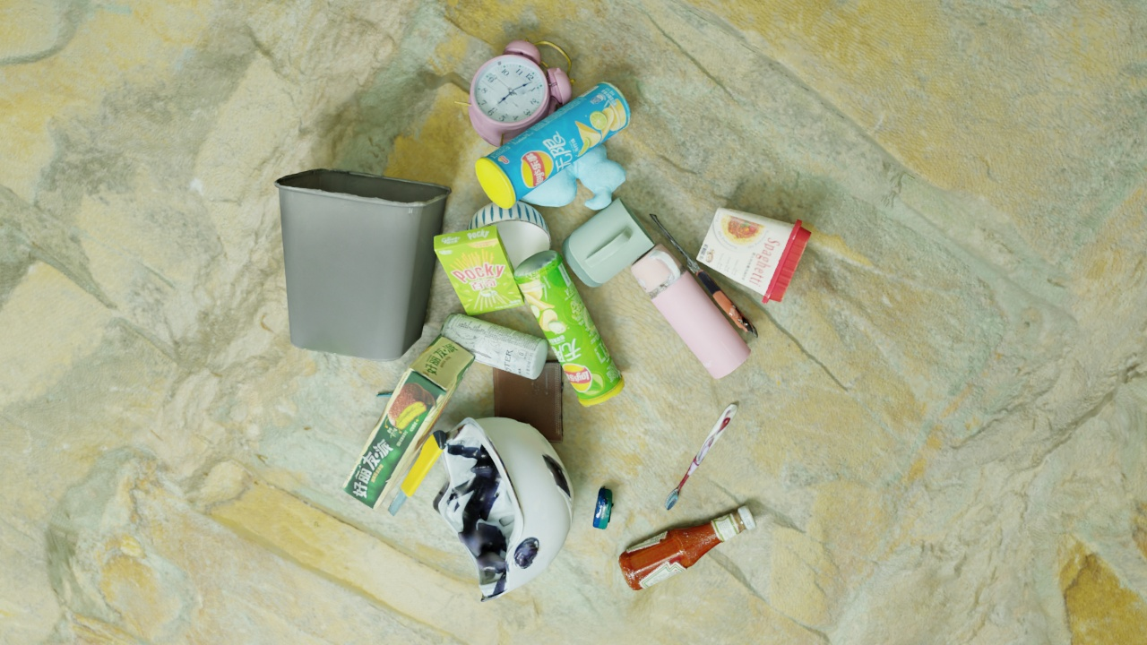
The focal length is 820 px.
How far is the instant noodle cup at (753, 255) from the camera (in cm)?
109.7
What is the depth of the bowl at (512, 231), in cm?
112.1
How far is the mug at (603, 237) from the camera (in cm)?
110.3
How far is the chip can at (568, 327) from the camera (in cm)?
112.4
